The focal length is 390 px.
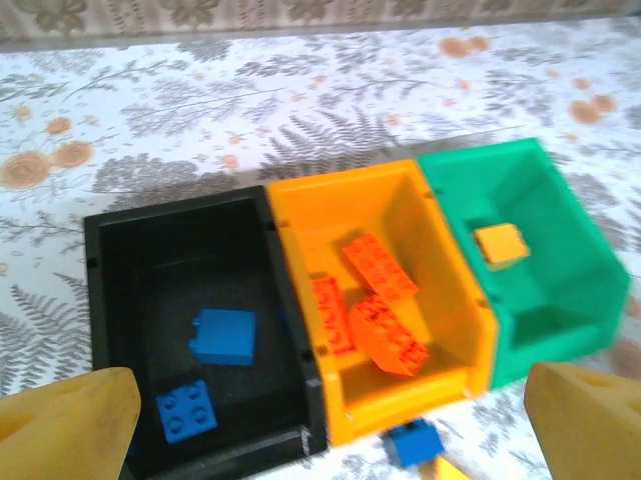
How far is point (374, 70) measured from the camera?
463mm

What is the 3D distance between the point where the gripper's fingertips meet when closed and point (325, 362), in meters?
0.139

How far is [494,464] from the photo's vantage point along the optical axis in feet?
0.948

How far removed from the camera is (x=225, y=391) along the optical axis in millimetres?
285

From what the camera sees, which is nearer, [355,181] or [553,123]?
[355,181]

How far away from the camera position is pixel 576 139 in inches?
18.04

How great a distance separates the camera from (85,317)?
11.65 inches

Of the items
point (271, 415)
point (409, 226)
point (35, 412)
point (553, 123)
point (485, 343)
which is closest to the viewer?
point (35, 412)

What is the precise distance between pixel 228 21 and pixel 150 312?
1.209 feet

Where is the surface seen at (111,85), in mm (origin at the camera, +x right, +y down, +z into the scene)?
(-219, -161, 399)

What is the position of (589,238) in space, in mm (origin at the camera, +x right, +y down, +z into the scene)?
(207, -2, 302)

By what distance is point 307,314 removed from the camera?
240 millimetres

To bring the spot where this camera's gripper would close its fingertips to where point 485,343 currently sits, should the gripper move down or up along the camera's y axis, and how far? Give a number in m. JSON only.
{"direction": "down", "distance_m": 0.034}

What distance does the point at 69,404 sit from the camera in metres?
0.072

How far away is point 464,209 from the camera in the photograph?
0.385 meters

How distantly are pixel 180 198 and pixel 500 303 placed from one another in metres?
0.276

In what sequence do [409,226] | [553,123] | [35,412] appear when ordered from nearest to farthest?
[35,412]
[409,226]
[553,123]

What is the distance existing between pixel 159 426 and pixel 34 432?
0.236m

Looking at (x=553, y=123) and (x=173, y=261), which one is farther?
(x=553, y=123)

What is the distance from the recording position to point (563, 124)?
0.467 metres

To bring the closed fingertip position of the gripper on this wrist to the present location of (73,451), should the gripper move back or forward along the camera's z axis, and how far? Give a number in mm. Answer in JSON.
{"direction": "back", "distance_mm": 22}

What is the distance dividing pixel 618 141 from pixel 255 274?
46.1cm

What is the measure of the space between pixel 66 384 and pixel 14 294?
0.926 feet

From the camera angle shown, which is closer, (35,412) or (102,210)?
(35,412)

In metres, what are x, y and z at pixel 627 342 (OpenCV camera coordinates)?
(0.274, 0.092, 0.349)

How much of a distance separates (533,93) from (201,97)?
400 mm

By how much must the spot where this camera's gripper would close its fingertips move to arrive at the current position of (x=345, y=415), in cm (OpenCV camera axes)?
(1.1, 7.5, 14.8)
